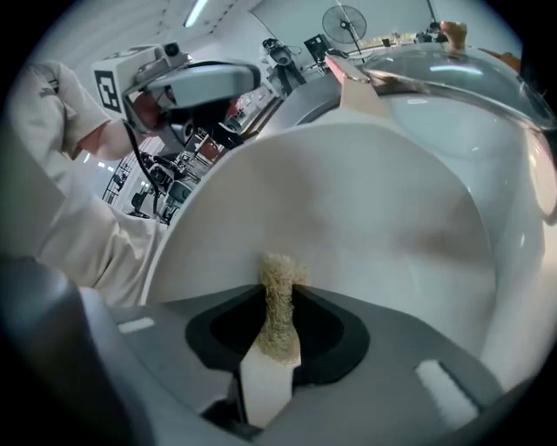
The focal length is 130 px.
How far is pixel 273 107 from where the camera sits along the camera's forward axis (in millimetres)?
2693

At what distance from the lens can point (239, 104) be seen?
9.785 ft
